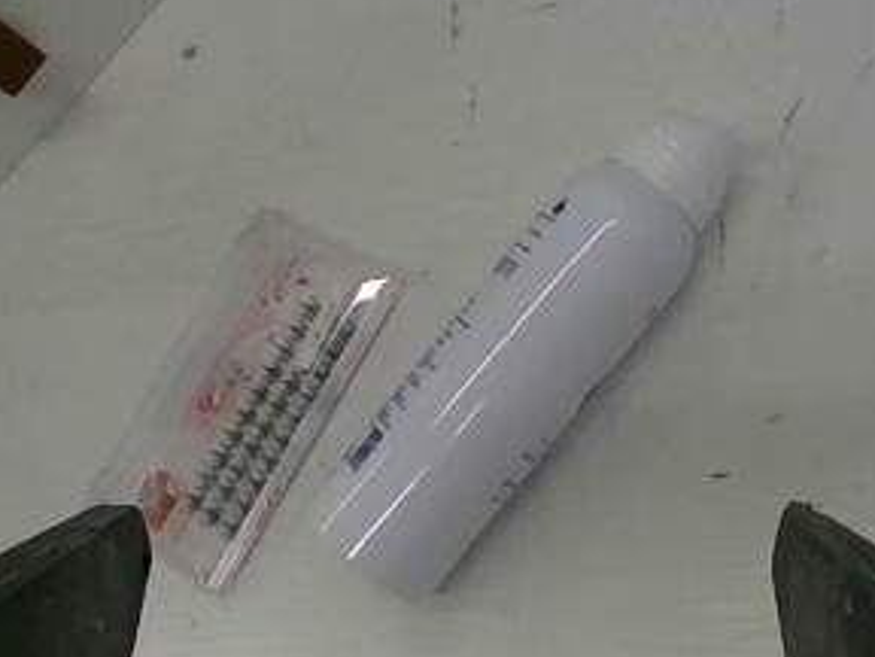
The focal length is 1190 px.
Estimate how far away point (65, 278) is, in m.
0.45
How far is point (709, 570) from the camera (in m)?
0.32
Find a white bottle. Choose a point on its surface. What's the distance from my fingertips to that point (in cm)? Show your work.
Where the fingertips would meet: at (457, 540), depth ≈ 14.9 cm
White bottle: at (572, 296), depth ≈ 31.7 cm
Ahead = object depth - fingertip depth = 31.7 - 14.9 = 16.8 cm
Right of the fingertips ≈ 2.3 cm
Down from the fingertips ≈ -4.6 cm
Straight-line distance = √(ahead² + right² + down²) = √(16.8² + 2.3² + (-4.6)²) = 17.6 cm
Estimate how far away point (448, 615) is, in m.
0.35
